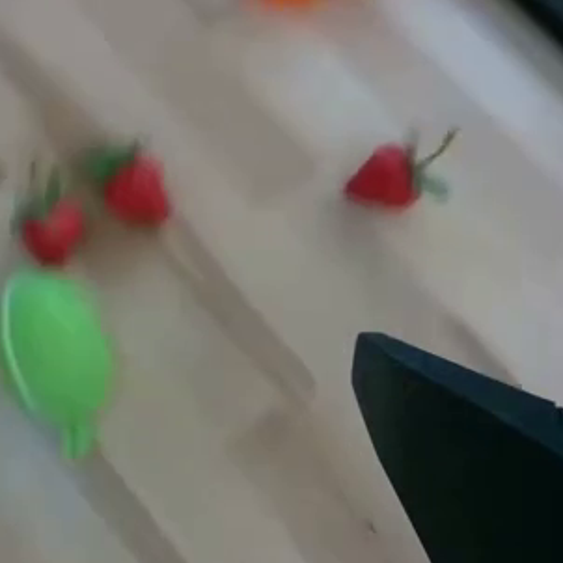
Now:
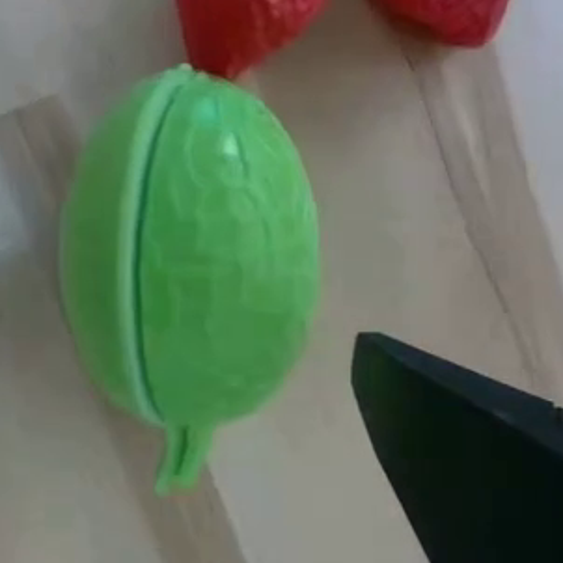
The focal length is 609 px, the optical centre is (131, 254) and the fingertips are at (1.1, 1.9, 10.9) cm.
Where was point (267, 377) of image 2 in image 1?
[96, 395]
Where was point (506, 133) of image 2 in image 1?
[203, 253]
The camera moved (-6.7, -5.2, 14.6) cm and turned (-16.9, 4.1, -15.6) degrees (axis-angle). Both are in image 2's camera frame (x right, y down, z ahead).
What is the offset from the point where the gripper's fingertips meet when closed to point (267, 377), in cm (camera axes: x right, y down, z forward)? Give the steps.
In image 1: (96, 395)
Lens distortion: small
Without the rotation = (96, 395) rotated by (16.9, -4.1, 15.6) degrees = (41, 195)
Shift in x = 41 - 267 = -226 px
Pixels from centre = 41 - 131 = -90 px
Depth = (focal length × move right - pixels from centre × move ahead) / shift = (609 × (-6.7) - (-90) × 14.6) / (-226) = (-4080.3 - (-1314)) / (-226) = -2766.3 / (-226) = 12.2 cm
Right of the camera = (x - centre x) × depth / focal length = (267 - 131) × 12.2 / 609 = 2.7 cm
Down from the camera = (y - centre y) × depth / focal length = (377 - 254) × 12.2 / 609 = 2.5 cm
Offset = (right, down, depth) - fingertips = (2.7, 2.5, 12.2) - (1.1, 1.9, 10.9) = (1.6, 0.6, 1.3) cm
Is that point where the fingertips would close? maybe
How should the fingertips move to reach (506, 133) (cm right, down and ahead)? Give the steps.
In image 1: (203, 253)
Lens distortion: small
Without the rotation = (203, 253) rotated by (16.9, -4.1, 15.6) degrees = (184, 85)
Shift in x = 184 - 506 = -322 px
Pixels from centre = 184 - 131 = 53 px
Depth = (focal length × move right - pixels from centre × move ahead) / shift = (609 × (-6.7) - 53 × 14.6) / (-322) = (-4080.3 - 773.8) / (-322) = -4854.1 / (-322) = 15.1 cm
Right of the camera = (x - centre x) × depth / focal length = (506 - 131) × 15.1 / 609 = 9.3 cm
Down from the camera = (y - centre y) × depth / focal length = (133 - 254) × 15.1 / 609 = -3.0 cm
Offset = (right, down, depth) - fingertips = (9.3, -3.0, 15.1) - (1.1, 1.9, 10.9) = (8.2, -4.9, 4.2) cm
Is that point where the fingertips would close? no
